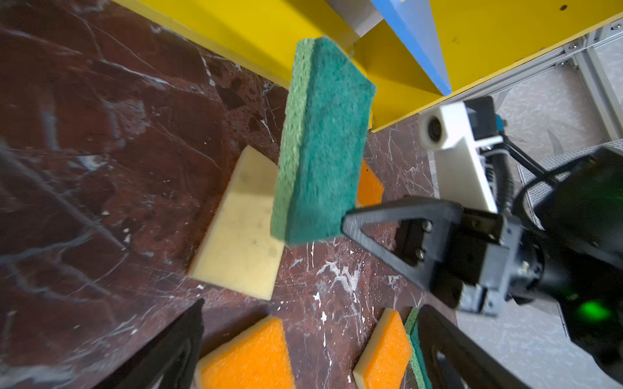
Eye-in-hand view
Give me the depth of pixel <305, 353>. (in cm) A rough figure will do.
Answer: 23
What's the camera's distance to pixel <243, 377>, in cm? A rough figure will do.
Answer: 17
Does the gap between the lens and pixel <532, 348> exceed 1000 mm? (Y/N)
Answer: N
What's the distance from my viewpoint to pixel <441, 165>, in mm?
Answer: 193
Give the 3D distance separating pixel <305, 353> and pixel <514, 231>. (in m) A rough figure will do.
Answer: 0.21
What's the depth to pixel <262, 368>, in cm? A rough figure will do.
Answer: 18
